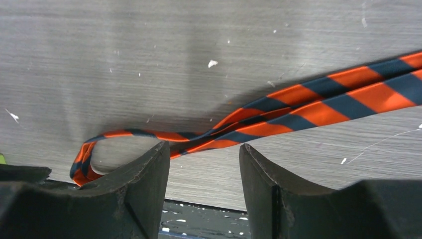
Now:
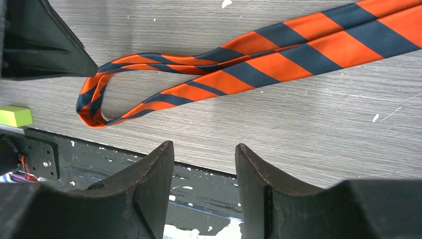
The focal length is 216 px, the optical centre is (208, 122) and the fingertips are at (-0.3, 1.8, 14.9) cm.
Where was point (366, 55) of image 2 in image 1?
[336, 117]
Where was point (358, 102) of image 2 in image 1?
[330, 149]
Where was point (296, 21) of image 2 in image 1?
[277, 93]
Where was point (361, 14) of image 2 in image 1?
[333, 84]
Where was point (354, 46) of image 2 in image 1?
[327, 112]
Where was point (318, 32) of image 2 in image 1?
[298, 99]
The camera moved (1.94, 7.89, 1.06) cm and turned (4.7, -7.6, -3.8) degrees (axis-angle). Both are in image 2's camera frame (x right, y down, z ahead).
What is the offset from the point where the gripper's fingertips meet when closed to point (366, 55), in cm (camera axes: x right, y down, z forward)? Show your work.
Same point in image 1: (336, 117)
Lens distortion: small
Without the rotation = (336, 117) rotated by (-4.7, 7.6, 3.8) degrees = (378, 145)
Parallax in y = 145 − 55 = 90 px
Pixels from centre = 145 − 122 = 23 px
Depth = (focal length × move down − pixels from centre × move ahead) / parallax = (216 × 7.89 − 23 × 1.06) / 90 = (1704.24 − 24.38) / 90 = 1679.86 / 90 = 18.7 cm
Right of the camera ≈ 13.9 cm
Down from the camera ≈ -5.9 cm
Offset = (right, down, depth) − fingertips = (13.9, -5.9, 18.7) − (-0.3, 1.8, 14.9) = (14.2, -7.7, 3.8) cm
Between the fingers? no
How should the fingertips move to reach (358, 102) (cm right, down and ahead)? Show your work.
Same point in image 1: (330, 149)
Lens distortion: small
Without the rotation = (330, 149) rotated by (-4.7, 7.6, 3.8) degrees = (371, 181)
Parallax in y = 181 − 102 = 79 px
Pixels from centre = 181 − 122 = 59 px
Depth = (focal length × move down − pixels from centre × move ahead) / parallax = (216 × 7.89 − 59 × 1.06) / 79 = (1704.24 − 62.54) / 79 = 1641.7 / 79 = 20.8 cm
Right of the camera ≈ 14.7 cm
Down from the camera ≈ -1.9 cm
Offset = (right, down, depth) − fingertips = (14.7, -1.9, 20.8) − (-0.3, 1.8, 14.9) = (15.0, -3.7, 5.9) cm
Between the fingers? no
